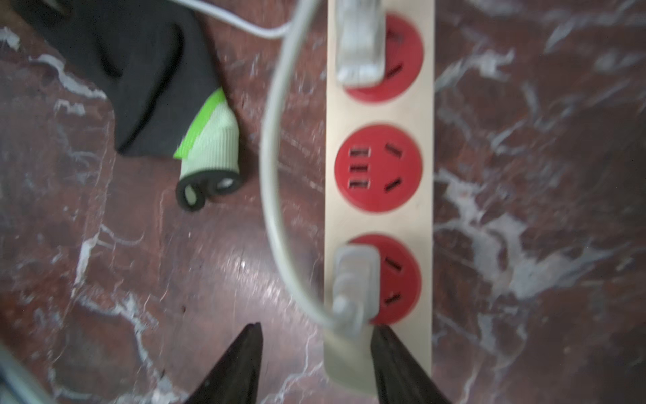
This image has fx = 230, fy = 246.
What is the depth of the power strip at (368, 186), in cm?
9.7
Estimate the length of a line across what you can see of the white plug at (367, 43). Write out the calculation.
Actual span ≈ 1.9 cm
Opposite edges: (336, 43), (385, 43)
Span in the image = 385 - 336 = 49 px
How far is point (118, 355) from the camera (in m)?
0.172
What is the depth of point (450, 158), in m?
0.119
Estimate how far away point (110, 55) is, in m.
0.164
